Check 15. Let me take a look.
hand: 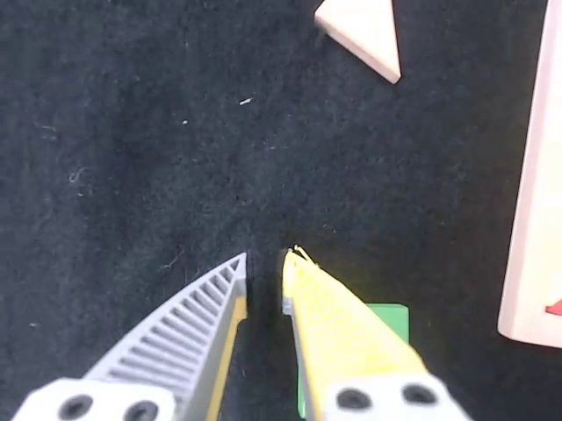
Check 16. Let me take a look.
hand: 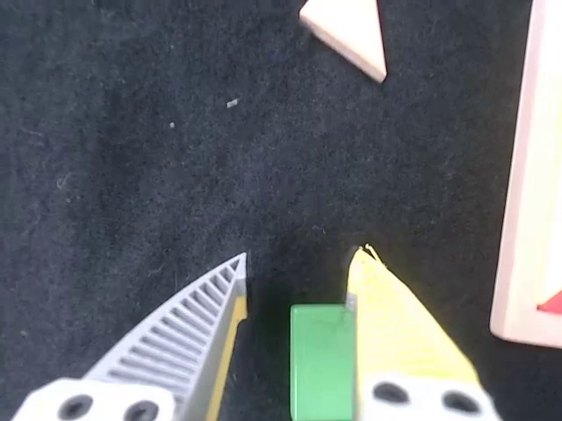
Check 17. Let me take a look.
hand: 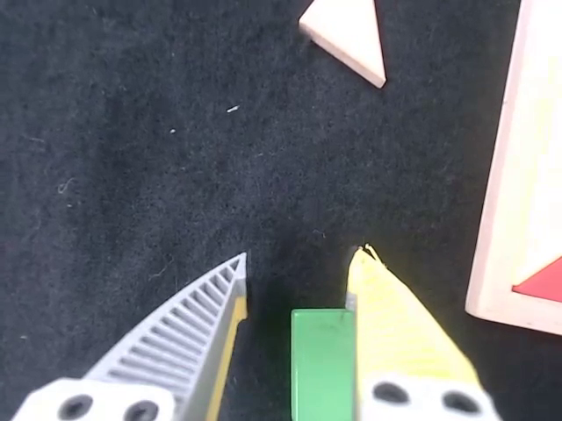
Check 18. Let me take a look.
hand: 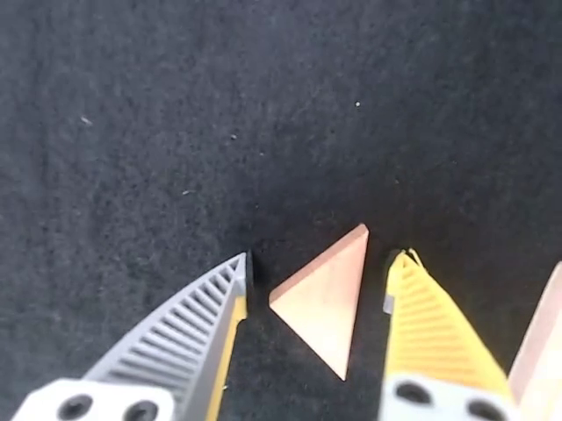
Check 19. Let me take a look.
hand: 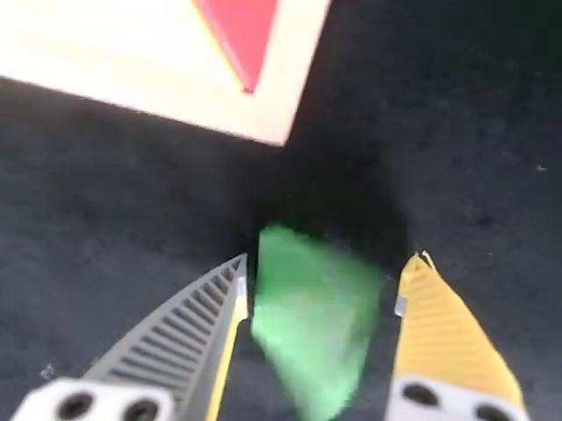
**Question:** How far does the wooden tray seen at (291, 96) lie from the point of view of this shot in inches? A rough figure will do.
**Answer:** About 4 inches

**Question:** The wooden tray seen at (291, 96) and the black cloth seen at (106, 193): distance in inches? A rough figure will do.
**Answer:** About 2 inches

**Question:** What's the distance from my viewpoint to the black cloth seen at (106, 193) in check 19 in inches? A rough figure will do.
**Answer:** About 4 inches

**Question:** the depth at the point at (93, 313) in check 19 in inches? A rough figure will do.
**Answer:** About 5 inches

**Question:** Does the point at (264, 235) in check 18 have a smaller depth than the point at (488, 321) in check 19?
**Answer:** Yes

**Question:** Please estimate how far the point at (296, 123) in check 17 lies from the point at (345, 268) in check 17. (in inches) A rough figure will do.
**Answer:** About 2 inches

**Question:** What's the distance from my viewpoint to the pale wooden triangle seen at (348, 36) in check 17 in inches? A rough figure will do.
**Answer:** About 5 inches

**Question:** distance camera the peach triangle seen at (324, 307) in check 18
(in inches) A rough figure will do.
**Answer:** About 4 inches

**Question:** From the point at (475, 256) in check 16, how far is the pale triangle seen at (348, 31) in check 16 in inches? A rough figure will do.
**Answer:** About 3 inches

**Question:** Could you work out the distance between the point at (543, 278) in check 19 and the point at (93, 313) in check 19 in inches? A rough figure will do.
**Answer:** About 6 inches

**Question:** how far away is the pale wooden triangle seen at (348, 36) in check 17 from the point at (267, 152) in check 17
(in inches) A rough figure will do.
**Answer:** About 2 inches

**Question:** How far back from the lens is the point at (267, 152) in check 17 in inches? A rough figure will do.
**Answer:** About 5 inches

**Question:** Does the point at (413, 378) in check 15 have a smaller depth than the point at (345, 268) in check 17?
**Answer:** Yes

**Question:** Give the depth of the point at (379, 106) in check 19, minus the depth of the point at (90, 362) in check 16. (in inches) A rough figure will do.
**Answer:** -1 inch

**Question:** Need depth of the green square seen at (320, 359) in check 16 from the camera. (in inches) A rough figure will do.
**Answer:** About 5 inches

